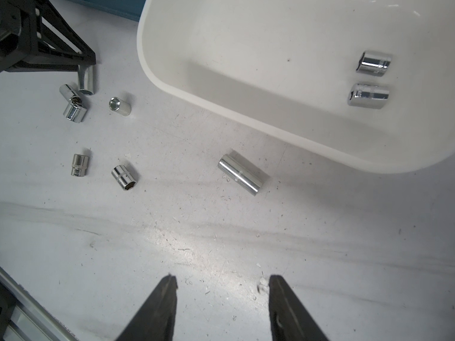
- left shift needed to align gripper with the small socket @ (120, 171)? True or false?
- true
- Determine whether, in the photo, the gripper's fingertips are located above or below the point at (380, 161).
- below
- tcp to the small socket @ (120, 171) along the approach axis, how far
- about 0.147 meters
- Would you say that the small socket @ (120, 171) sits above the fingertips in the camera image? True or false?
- true
